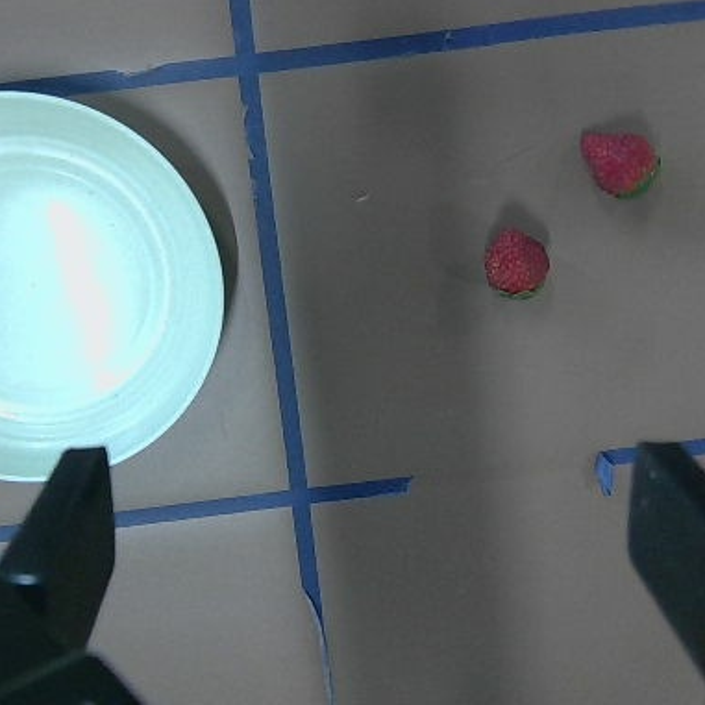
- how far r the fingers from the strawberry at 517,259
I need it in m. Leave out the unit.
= 0.284
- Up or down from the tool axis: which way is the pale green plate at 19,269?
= down
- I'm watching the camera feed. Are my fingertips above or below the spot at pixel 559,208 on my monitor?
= below
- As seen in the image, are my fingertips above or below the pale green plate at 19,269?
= below
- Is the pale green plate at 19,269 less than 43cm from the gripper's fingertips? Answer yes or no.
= yes
